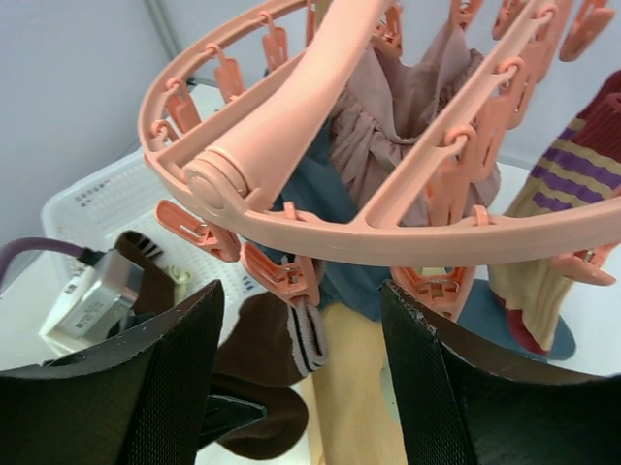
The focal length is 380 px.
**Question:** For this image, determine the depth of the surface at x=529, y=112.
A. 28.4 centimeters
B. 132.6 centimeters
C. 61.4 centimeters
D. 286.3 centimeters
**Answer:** C

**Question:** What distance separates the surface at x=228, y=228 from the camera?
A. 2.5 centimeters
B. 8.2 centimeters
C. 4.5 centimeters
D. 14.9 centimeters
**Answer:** D

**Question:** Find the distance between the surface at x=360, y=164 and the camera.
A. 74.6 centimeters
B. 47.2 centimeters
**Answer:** B

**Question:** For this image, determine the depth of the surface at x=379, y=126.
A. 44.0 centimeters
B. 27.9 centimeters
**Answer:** A

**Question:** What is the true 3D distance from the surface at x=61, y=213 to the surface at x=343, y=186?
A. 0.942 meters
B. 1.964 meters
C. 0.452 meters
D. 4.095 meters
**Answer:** C

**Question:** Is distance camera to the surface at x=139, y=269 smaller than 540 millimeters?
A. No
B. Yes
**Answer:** B

